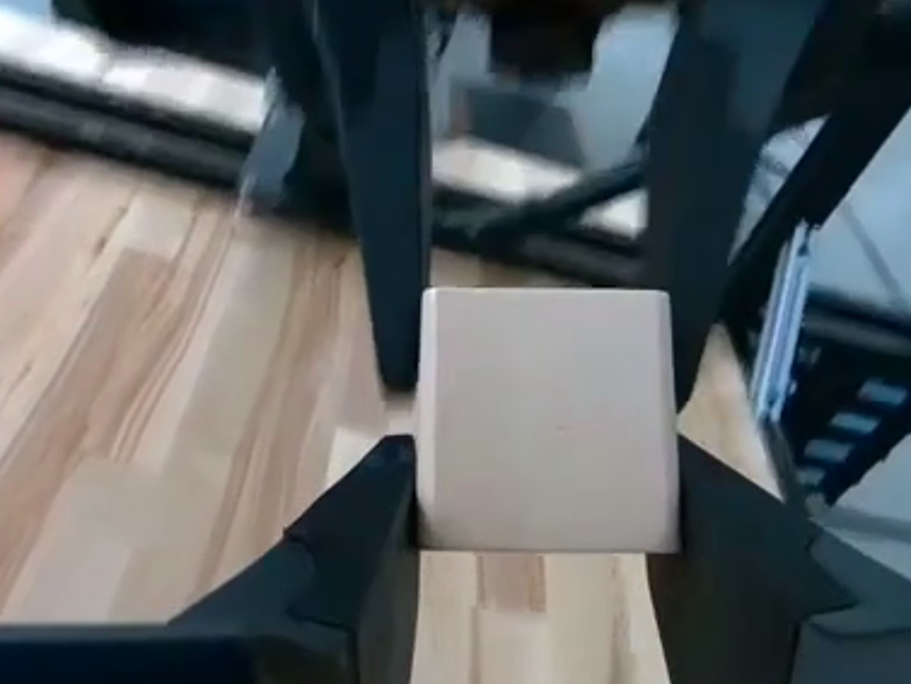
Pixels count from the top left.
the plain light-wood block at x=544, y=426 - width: 3 cm
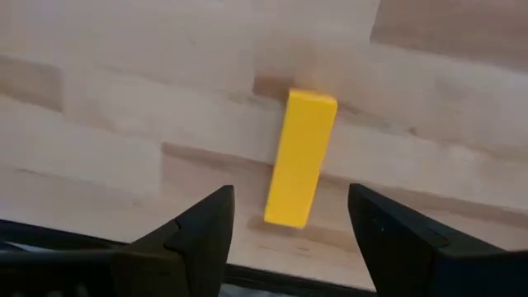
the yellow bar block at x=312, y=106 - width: 3 cm
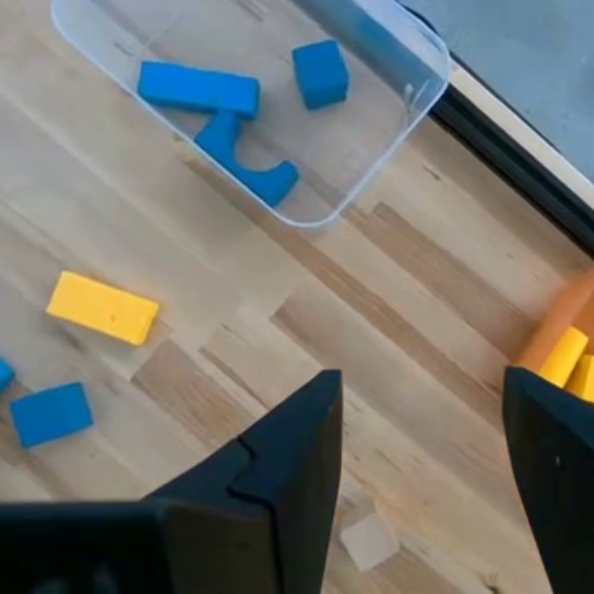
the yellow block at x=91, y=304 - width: 3 cm
